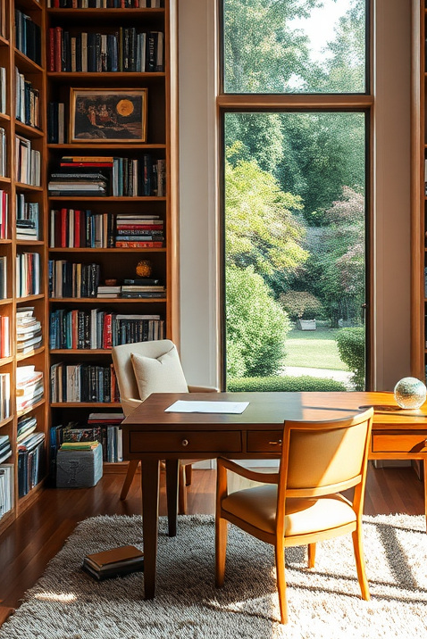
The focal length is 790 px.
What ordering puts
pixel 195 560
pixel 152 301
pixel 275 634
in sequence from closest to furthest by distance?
pixel 275 634 → pixel 195 560 → pixel 152 301

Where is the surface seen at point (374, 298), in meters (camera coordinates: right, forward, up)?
(1.09, 5.27, 0.14)

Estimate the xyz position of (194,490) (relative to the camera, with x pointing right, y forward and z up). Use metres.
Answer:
(-0.10, 4.86, -1.02)

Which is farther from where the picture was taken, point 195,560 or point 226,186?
point 226,186

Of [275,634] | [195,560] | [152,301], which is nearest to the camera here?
[275,634]

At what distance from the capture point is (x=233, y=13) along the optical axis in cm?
527

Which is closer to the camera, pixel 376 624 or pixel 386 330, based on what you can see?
pixel 376 624

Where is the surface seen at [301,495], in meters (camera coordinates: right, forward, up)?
(0.34, 3.01, -0.66)

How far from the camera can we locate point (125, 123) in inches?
203

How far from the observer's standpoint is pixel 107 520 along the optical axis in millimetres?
4314

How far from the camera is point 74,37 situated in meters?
5.08

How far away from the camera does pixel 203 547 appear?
388 cm

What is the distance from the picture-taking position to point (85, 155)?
17.2ft

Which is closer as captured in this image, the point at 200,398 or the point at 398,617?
the point at 398,617

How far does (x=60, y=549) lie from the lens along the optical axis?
3.97m

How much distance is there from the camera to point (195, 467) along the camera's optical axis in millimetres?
5269

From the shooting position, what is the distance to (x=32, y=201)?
16.7 ft

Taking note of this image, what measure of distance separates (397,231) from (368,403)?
1940mm

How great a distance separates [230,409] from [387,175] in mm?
2406

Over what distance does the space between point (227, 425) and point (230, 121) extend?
2.77 m

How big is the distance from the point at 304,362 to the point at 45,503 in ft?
6.21

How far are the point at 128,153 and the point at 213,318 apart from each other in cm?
125

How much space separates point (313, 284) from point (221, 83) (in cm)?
150
